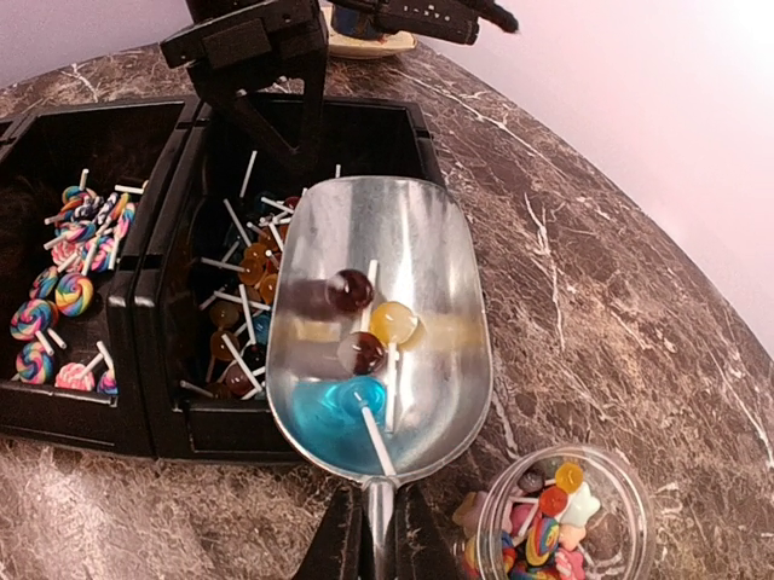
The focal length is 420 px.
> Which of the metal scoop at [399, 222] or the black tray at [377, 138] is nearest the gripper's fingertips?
metal scoop
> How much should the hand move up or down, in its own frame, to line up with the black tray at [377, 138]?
up 6.8 cm
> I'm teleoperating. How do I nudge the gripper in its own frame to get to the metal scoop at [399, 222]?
right 0.7 cm / up 4.9 cm / forward 7.1 cm
